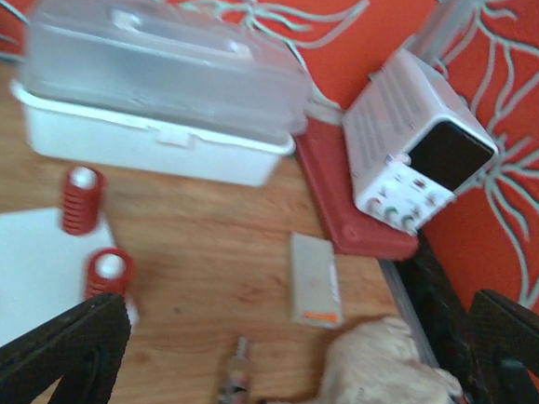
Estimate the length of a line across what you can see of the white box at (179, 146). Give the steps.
Physical span ≈ 24.3 cm
Endpoints: (26, 117), (274, 165)
Span in the image = √((274 − 26)² + (165 − 117)²) = 253 px
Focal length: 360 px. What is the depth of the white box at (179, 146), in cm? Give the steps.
Distance = focal length × physical span / span in the image = 360 × 24.3 / 253 = 34.6 cm
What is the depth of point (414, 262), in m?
0.46
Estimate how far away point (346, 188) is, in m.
0.45
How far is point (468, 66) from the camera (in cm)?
48.7
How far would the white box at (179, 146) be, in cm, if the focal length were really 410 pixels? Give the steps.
Distance = focal length × physical span / span in the image = 410 × 24.3 / 253 = 39.4 cm
